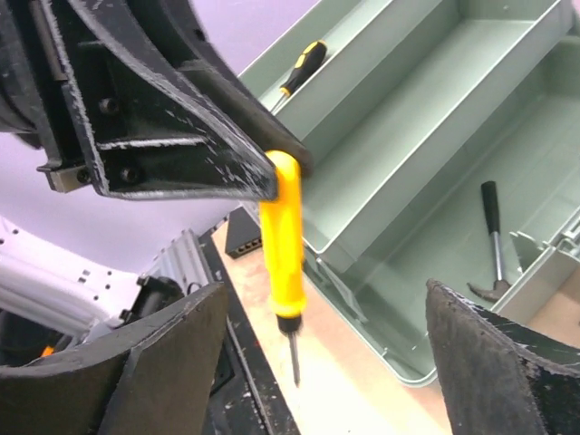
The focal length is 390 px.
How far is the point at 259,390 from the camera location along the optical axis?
0.526m

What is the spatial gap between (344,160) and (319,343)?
0.780 feet

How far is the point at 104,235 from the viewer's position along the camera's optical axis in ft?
2.642

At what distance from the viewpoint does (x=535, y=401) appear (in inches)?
2.53

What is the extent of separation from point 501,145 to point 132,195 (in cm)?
49.8

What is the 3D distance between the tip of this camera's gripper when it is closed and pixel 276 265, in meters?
0.038

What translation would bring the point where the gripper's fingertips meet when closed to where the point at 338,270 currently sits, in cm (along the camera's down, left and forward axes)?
(2.3, -3.5, 23.3)

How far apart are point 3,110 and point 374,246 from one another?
403mm

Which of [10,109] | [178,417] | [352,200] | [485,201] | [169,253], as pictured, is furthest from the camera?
[169,253]

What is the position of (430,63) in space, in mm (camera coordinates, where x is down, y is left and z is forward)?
(-199, -182, 495)

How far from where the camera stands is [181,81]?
15.4 centimetres

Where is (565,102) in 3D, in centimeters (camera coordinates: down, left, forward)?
(-15.4, -36.7, 48.9)

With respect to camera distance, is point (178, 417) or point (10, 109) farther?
point (10, 109)

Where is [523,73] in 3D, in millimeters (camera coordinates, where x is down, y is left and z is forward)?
(-151, -245, 390)

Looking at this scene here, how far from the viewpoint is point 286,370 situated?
20.35 inches

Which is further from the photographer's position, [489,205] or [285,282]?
[489,205]

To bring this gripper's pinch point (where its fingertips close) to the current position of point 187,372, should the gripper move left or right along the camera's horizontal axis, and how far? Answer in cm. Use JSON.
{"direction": "left", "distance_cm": 4.0}

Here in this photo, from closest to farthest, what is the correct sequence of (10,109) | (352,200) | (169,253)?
1. (10,109)
2. (352,200)
3. (169,253)

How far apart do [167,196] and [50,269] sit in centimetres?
39.7

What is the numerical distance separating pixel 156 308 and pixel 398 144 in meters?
0.377

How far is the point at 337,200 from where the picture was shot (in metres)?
0.442

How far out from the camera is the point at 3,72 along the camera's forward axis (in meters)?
0.191

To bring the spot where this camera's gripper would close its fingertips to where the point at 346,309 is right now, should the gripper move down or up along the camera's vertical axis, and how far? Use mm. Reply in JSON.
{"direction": "down", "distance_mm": 68}

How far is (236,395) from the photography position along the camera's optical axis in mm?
535

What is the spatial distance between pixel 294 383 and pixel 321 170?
0.889 feet

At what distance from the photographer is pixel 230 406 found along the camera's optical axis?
1.740ft

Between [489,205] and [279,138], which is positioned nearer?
[279,138]
